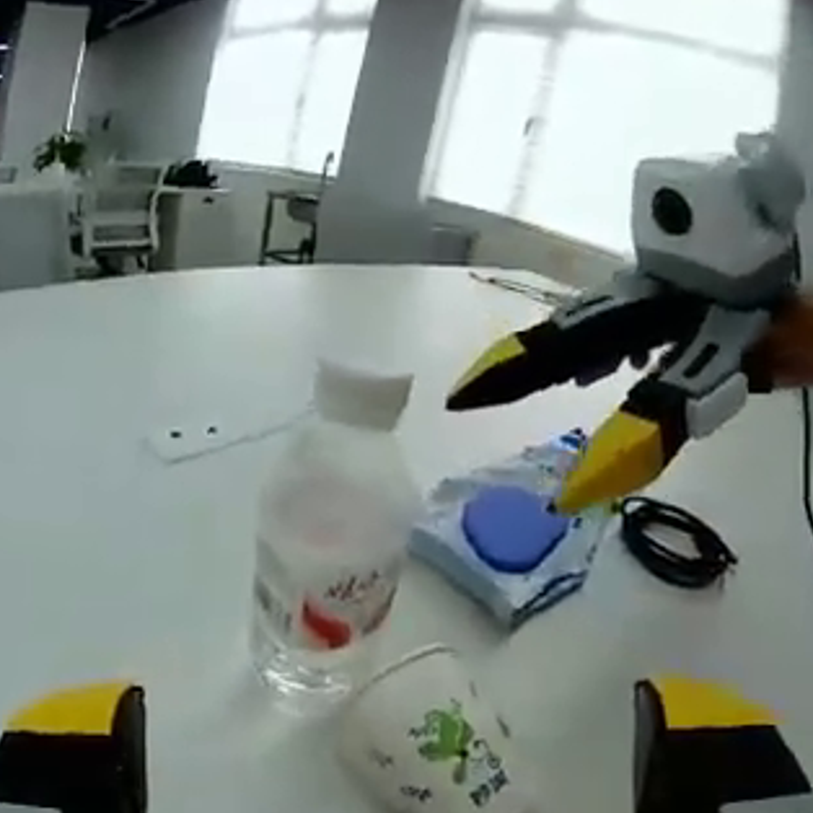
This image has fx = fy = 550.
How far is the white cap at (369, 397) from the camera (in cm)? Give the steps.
Physical size: about 3.1 cm
Edges: (313, 387), (405, 404)
Size in the image = sqrt((405 - 313)^2 + (404 - 387)^2) = 94 px
Distance = focal length * physical size / size in the image = 550 * 3.1 / 94 = 18.1 cm
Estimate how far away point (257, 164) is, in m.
3.575
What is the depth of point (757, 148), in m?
0.177
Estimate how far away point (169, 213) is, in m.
2.970
